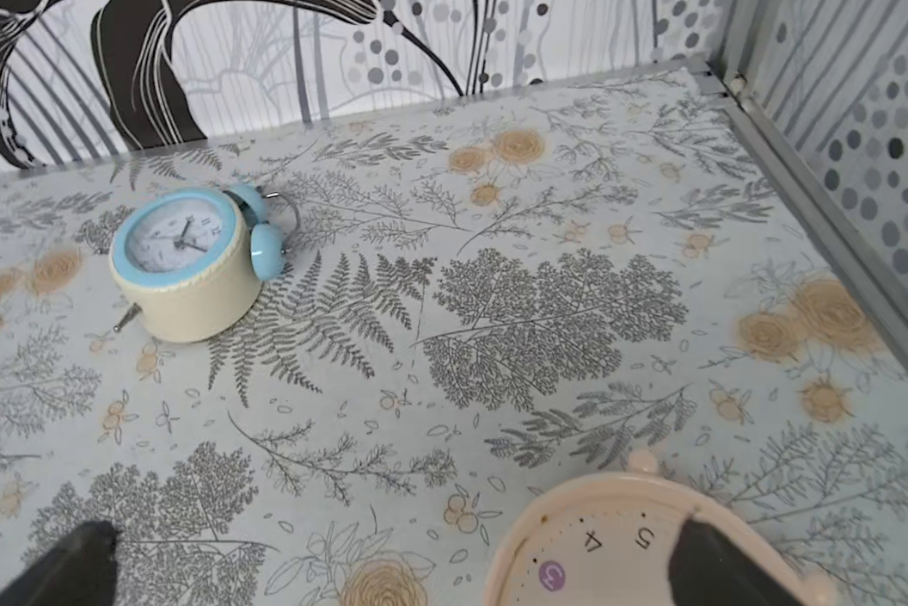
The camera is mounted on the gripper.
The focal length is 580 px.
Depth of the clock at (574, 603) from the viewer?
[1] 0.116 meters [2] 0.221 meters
2
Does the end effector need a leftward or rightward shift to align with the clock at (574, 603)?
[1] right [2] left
1
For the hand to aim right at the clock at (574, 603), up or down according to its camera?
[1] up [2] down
2
